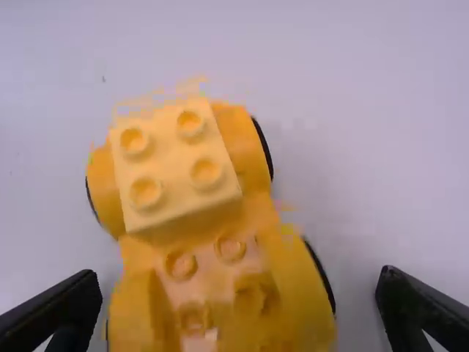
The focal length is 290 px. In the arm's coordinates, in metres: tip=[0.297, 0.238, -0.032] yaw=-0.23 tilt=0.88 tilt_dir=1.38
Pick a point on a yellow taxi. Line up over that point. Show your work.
Yellow taxi: pixel (293, 301)
Going straight down, the gripper lands at: (237, 284)
Error right in the image ≈ 0.016 m
Error up in the image ≈ -0.006 m
Image right, in the arm's axes = (cos(yaw), sin(yaw)) = (cos(-0.23), sin(-0.23)) = (0.974, -0.228)
Image up, in the arm's axes = (-sin(yaw), cos(yaw)) = (0.228, 0.974)
Move = error right × image right + error up × image up = 0.016 × (0.974, -0.228) + (-0.006) × (0.228, 0.974) = (0.014, -0.009) m
Target = tip + move = (0.297, 0.238) + (0.014, -0.009) = (0.311, 0.229) m
Length of the move = √(0.014² + (-0.009)²) = 0.017 m
Lined up already (within 0.02 m)? 0.017 < 0.02, so yes
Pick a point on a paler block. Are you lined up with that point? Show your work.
Paler block: pixel (176, 165)
Going straight down, the gripper lands at: (237, 284)
Error right in the image ≈ -0.015 m
Error up in the image ≈ 0.029 m
Image right, in the arm's axes = (cos(yaw), sin(yaw)) = (cos(-0.23), sin(-0.23)) = (0.974, -0.228)
Image up, in the arm's axes = (-sin(yaw), cos(yaw)) = (0.228, 0.974)
Move = error right × image right + error up × image up = -0.015 × (0.974, -0.228) + 0.029 × (0.228, 0.974) = (-0.008, 0.032) m
Target = tip + move = (0.297, 0.238) + (-0.008, 0.032) = (0.289, 0.270) m
Length of the move = √((-0.008)² + 0.032²) = 0.033 m
Lined up (within 0.02 m)? 0.033 ≥ 0.02, so no
